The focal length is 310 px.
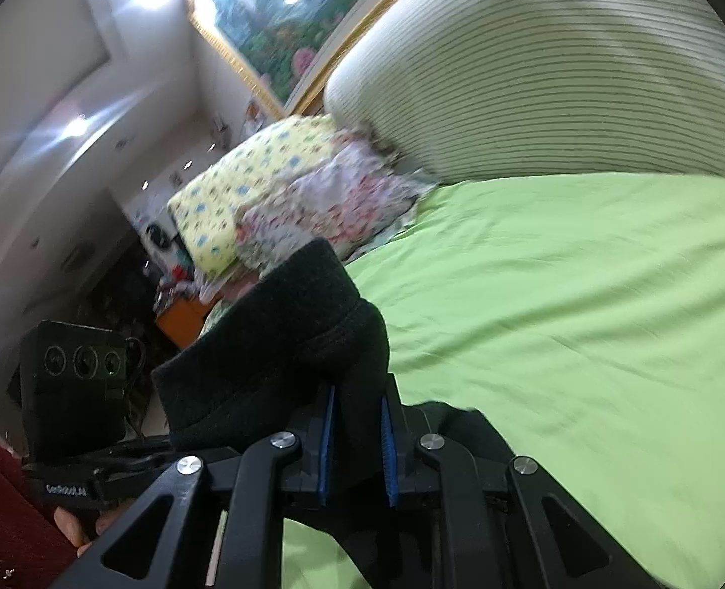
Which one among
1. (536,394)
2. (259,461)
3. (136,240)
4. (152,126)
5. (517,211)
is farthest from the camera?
(136,240)

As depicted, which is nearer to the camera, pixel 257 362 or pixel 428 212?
pixel 257 362

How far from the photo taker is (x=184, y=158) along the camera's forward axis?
1980 millimetres

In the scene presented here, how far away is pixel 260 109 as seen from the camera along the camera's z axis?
1.240 m

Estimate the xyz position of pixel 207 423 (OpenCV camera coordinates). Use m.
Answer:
(-0.059, 0.049, 0.099)

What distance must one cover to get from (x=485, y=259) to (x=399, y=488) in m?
0.326

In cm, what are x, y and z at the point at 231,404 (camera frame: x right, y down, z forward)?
(-4.9, 4.1, 10.2)

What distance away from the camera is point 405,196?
54.1 centimetres

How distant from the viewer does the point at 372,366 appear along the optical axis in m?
0.110

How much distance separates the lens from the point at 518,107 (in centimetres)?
28.8

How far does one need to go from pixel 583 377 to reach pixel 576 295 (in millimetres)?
79

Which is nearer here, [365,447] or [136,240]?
[365,447]

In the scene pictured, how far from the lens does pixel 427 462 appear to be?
0.070m

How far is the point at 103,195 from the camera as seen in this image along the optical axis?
1785 mm

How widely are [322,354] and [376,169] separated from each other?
20.79 inches

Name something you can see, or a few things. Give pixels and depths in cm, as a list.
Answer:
- pants [277, 353]: 10.4 cm

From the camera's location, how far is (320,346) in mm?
104

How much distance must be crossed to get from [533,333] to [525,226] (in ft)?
0.465
